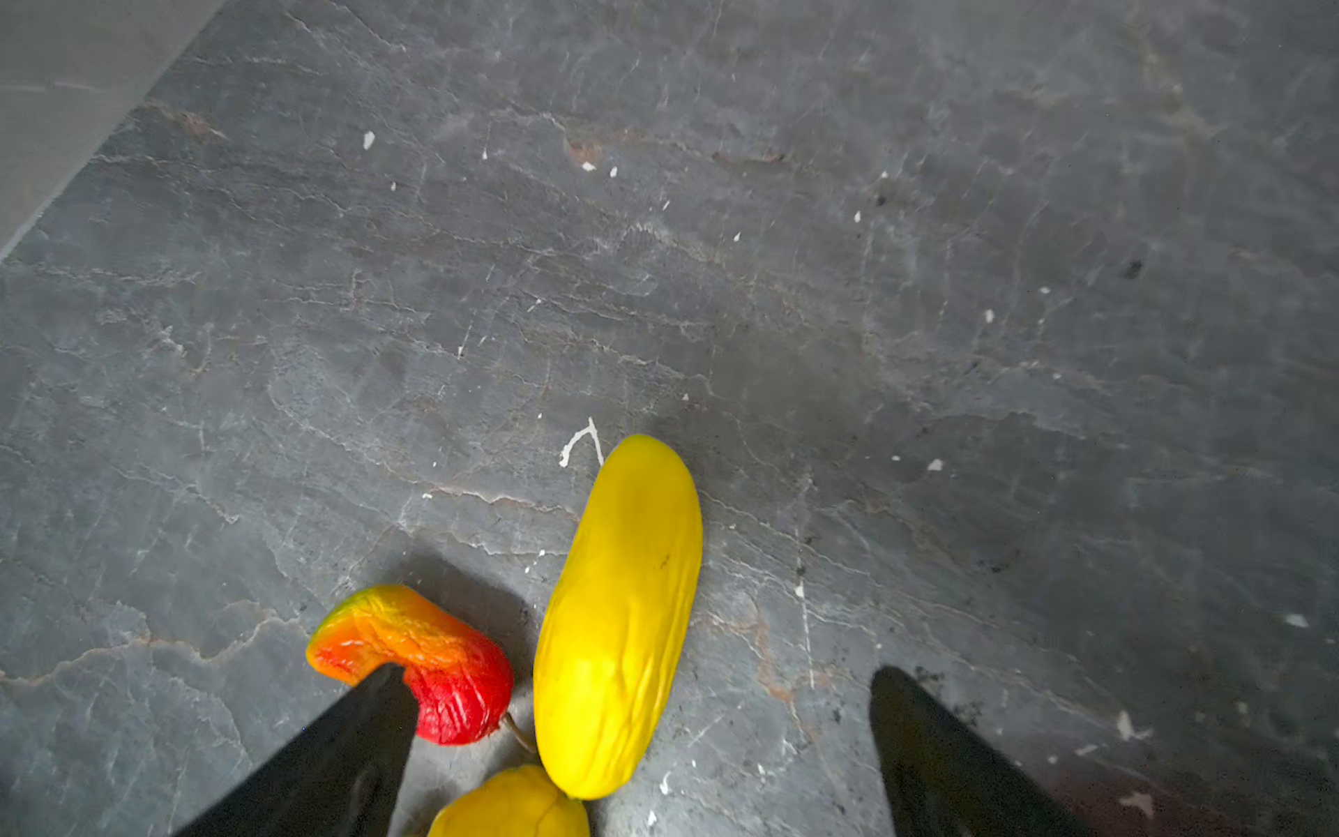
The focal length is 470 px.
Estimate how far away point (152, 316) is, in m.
0.255
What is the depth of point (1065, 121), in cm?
22.5
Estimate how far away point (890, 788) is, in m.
0.086
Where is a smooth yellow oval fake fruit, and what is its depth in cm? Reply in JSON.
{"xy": [616, 620], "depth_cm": 16.7}
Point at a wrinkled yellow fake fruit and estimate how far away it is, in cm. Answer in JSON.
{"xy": [518, 803], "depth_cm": 17.6}
